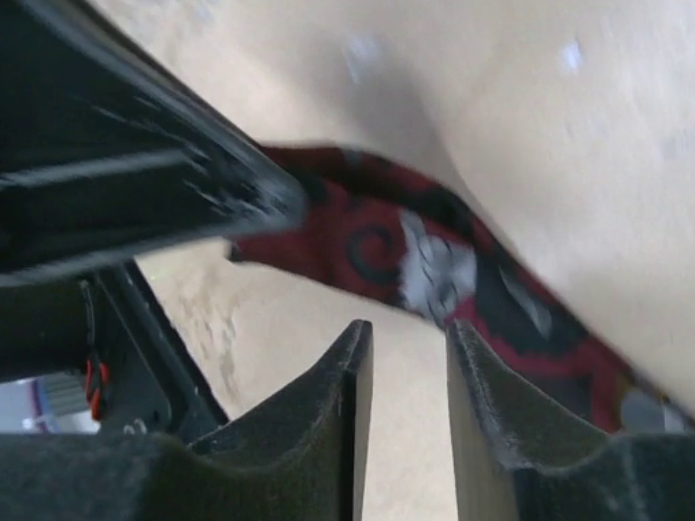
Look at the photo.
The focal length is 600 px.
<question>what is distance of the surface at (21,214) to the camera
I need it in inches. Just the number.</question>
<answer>5.7</answer>
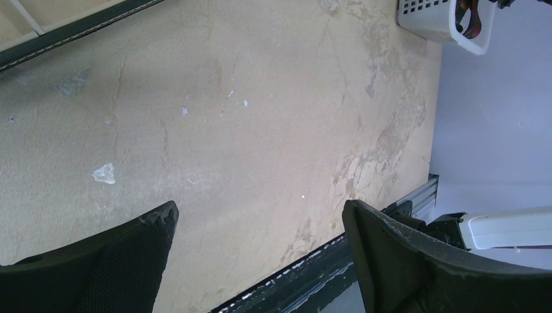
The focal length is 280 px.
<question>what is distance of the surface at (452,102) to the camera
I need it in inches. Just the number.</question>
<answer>29.2</answer>
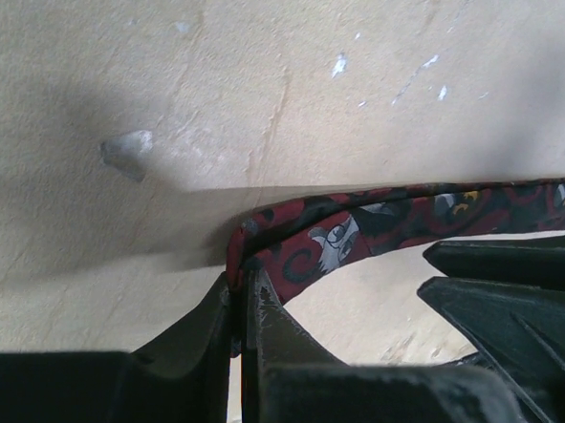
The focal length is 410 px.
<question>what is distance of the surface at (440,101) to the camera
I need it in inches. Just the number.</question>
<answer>8.0</answer>
